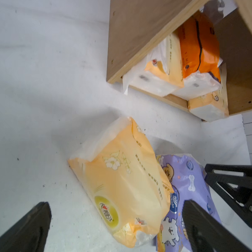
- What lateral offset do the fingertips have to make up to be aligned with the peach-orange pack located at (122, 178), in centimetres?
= right: 1.2
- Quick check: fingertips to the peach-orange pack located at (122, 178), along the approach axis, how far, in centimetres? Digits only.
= 4.3
